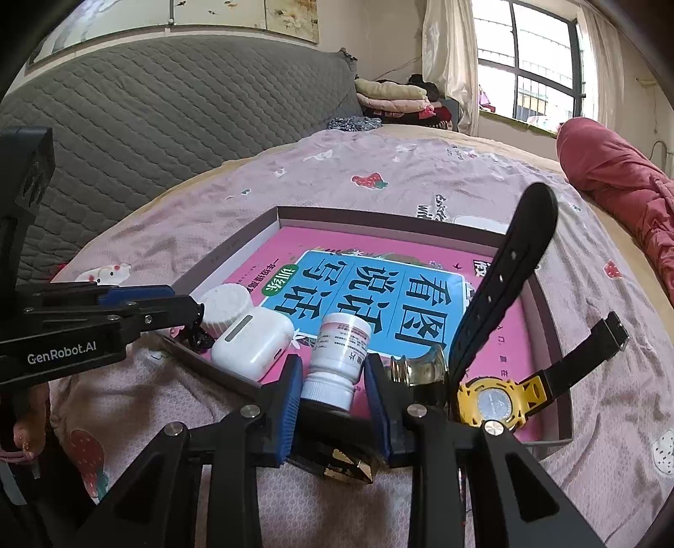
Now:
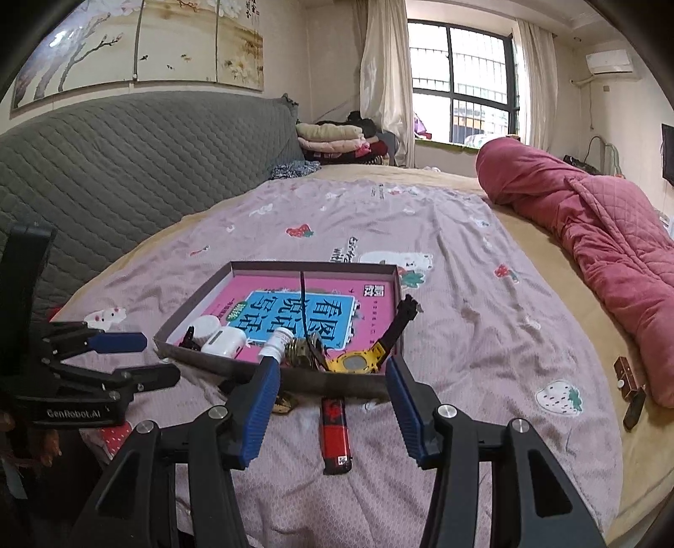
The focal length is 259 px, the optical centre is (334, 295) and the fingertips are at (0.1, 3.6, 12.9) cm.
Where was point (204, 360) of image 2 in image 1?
[213, 372]
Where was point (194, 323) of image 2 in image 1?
[209, 297]
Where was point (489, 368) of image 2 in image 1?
[618, 407]
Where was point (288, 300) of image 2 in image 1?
[364, 270]
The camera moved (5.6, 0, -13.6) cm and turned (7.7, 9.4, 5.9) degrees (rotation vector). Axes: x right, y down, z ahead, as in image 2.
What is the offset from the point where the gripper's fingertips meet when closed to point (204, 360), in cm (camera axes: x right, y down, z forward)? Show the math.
Match in image 1: (213, 372)
Lens distortion: significant, but it mostly cancels in the depth
Corrected for the turn = (213, 372) rotated by (-7.7, -9.4, -5.9) degrees = (159, 438)
Disparity in y = 438 − 360 = 78 px
Pixels from centre = 438 − 295 = 143 px
Depth = (focal length × move down − pixels from centre × move ahead) ÷ disparity = (259 × 0 − 143 × (-13.6)) ÷ 78 = (0 − (-1944.8)) ÷ 78 = 1944.8 ÷ 78 = 24.9 cm
Right of the camera ≈ -14.1 cm
Down from the camera ≈ 7.0 cm
Offset = (right, down, depth) − fingertips = (-14.1, 7.0, 24.9) − (0.1, 3.6, 12.9) = (-14.2, 3.4, 12.0) cm
Between the fingers? no
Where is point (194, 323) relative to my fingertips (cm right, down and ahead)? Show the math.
Match in image 1: (209, 297)
Lens distortion: too large to triangulate
Depth ≈ 31.6 cm
Right of the camera ≈ -19.1 cm
Down from the camera ≈ 3.9 cm
Offset = (right, down, depth) − fingertips = (-19.1, 3.9, 31.6) − (0.1, 3.6, 12.9) = (-19.2, 0.3, 18.7) cm
Between the fingers? no
